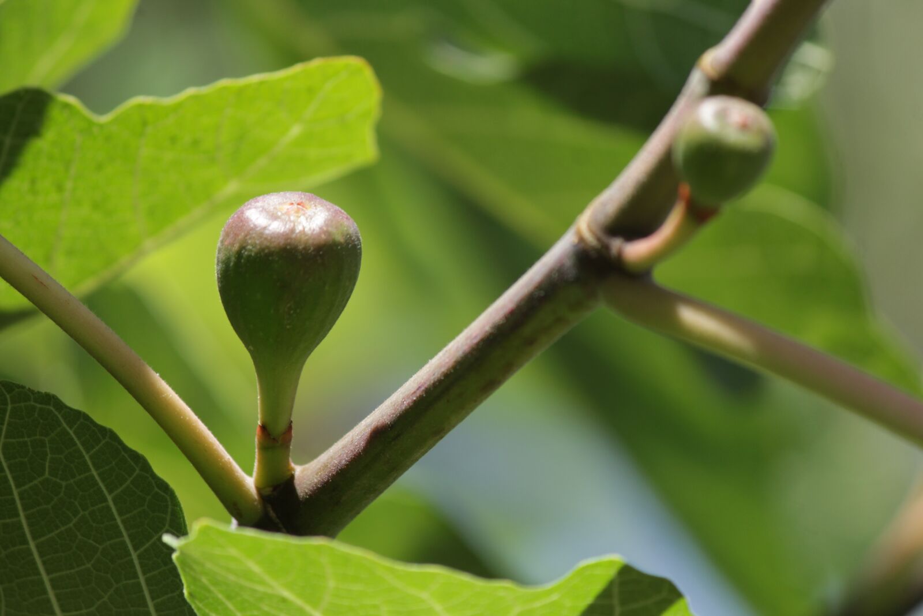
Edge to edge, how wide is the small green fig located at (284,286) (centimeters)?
2.0

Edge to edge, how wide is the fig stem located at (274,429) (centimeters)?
0.5

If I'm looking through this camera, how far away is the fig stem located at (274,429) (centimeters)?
26.0

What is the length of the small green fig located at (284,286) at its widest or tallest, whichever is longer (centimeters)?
3.6

